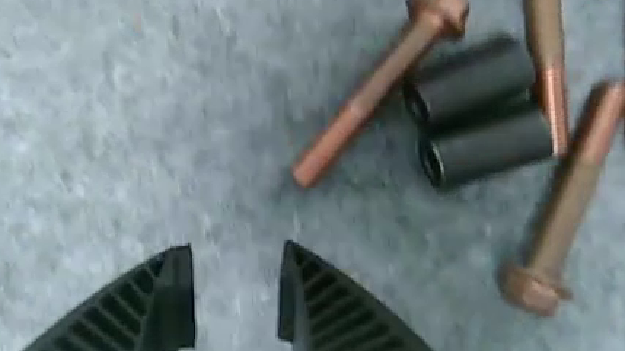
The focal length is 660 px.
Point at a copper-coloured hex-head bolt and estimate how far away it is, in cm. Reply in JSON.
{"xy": [531, 284], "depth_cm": 18.6}
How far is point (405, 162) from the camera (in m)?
0.207
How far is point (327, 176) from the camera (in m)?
0.207
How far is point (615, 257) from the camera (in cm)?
20.0
